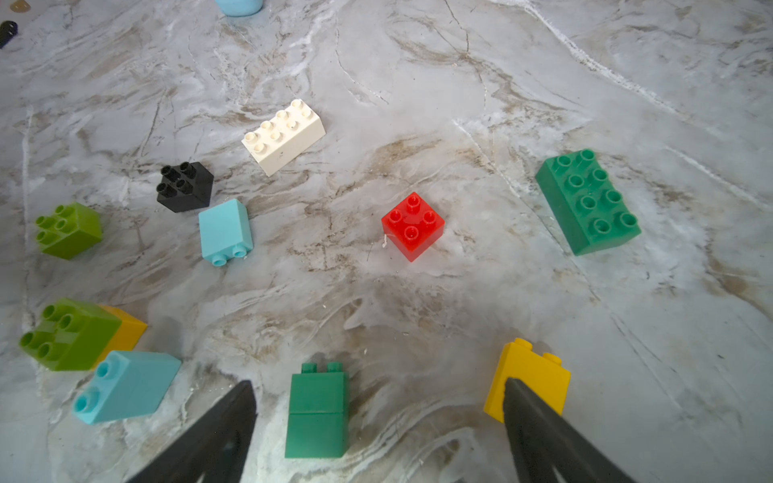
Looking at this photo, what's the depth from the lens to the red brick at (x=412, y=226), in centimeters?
17.9
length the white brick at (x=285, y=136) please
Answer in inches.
2.5
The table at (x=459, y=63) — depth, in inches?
10.5
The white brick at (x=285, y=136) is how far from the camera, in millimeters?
230
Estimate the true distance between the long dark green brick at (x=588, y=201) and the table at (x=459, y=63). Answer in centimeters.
17.6
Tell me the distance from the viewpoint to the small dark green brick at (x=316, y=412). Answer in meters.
0.151
